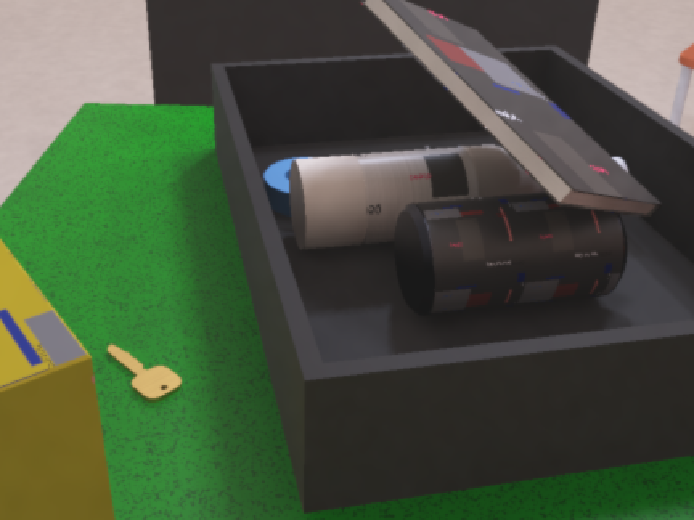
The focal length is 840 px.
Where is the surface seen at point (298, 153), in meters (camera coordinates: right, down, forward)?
(-0.041, -0.089, 0.694)

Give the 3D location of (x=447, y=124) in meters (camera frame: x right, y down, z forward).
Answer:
(0.088, -0.119, 0.734)

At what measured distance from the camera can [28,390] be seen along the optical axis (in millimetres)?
192

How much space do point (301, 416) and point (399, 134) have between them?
0.42 m

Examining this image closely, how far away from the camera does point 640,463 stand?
410 millimetres

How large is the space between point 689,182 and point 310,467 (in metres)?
0.34

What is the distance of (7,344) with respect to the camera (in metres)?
0.20

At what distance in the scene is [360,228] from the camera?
0.54m

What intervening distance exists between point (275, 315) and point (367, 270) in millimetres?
144

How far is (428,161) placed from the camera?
548 mm

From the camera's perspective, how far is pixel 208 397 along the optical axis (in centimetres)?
43.7

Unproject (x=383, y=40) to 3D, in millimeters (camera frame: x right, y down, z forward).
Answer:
(47, -283, 1070)

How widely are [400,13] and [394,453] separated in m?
0.26

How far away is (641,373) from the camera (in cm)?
37.8

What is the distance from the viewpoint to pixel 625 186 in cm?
49.0

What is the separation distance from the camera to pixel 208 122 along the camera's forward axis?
75.3cm
